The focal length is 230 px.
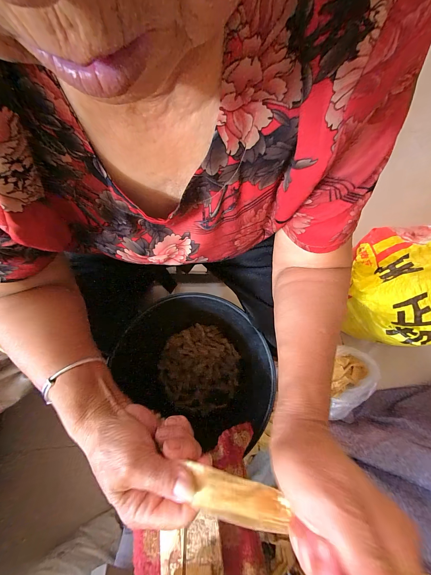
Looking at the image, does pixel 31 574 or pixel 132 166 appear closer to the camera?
pixel 132 166

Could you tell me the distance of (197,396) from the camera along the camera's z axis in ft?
2.311

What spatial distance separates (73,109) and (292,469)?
280mm

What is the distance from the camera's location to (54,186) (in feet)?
0.643

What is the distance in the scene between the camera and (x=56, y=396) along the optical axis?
0.718 feet

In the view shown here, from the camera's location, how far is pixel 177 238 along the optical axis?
27.8 cm

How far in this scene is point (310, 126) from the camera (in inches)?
6.12

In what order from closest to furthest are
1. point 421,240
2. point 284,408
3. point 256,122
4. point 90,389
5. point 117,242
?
point 256,122 → point 284,408 → point 90,389 → point 117,242 → point 421,240

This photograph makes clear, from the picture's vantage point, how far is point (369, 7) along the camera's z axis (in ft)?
0.371

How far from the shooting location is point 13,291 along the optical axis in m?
0.251

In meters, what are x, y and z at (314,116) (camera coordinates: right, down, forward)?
(0.066, -0.113, 0.151)

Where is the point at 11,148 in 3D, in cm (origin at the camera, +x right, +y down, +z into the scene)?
(-12.8, -8.7, 14.3)

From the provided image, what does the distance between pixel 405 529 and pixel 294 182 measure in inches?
9.08

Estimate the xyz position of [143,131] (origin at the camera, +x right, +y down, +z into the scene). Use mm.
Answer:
(-54, -117, 170)

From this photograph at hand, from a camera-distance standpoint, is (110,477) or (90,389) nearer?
(110,477)

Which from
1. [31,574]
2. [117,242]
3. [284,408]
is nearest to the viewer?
[284,408]

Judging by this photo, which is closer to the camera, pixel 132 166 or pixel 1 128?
pixel 1 128

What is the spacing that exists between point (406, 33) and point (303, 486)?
25.6 cm

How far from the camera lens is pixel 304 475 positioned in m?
0.141

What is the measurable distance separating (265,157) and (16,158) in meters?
0.178

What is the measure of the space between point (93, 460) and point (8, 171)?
219 mm

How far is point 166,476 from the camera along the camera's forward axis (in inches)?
6.79

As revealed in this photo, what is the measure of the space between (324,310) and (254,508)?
18.1cm
